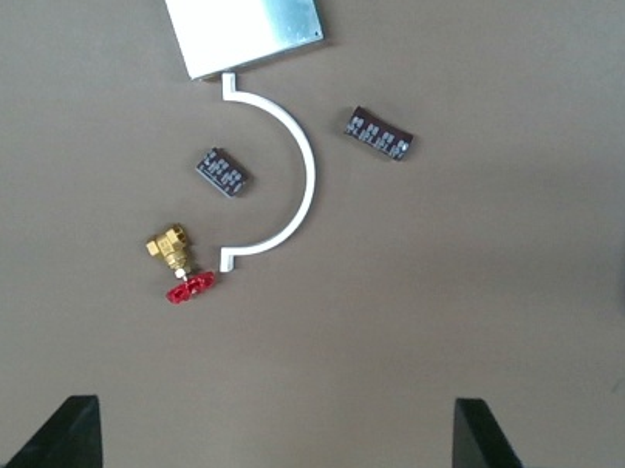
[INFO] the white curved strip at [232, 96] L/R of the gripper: left
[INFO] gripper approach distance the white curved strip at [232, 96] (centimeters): 42.2
